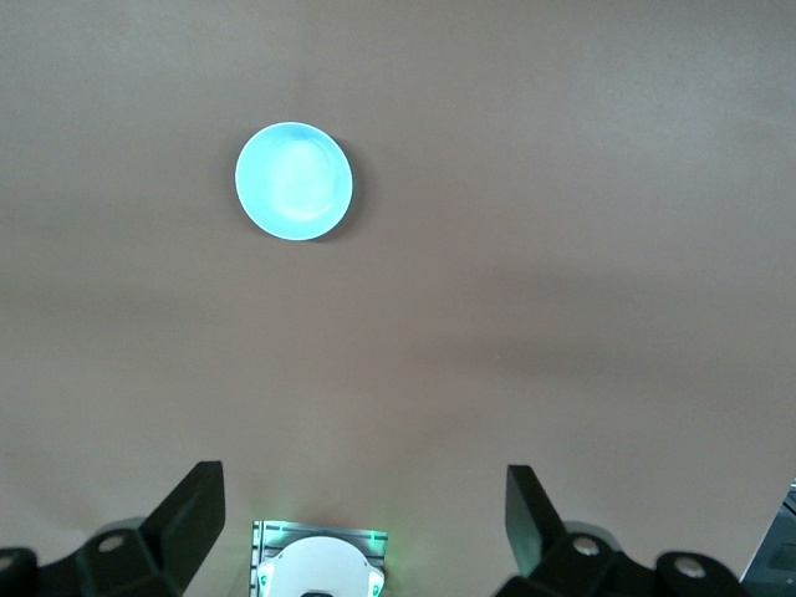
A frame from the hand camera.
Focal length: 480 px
[request] Can I get the width of the blue bowl near column 295, row 180?
[reply] Looks like 0.122 meters.
[request] how far away is the blue bowl near column 295, row 180 from the camera in this shot
[reply] The blue bowl near column 295, row 180 sits about 0.537 meters away.
